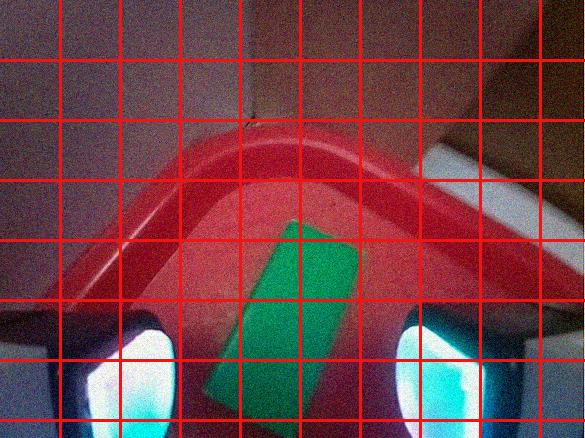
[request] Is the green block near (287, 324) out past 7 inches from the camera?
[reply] no
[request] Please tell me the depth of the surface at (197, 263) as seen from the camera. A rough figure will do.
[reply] 5 inches
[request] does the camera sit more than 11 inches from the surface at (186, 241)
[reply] no
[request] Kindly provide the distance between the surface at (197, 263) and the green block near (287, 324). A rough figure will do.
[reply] 2 inches
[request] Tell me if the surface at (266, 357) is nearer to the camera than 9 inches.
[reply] yes
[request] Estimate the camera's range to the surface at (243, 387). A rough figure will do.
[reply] 4 inches
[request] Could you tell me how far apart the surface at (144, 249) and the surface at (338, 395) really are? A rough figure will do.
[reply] 4 inches
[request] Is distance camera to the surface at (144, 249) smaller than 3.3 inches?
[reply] no
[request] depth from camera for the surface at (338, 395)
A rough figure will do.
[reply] 4 inches
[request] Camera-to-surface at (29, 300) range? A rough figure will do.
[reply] 4 inches
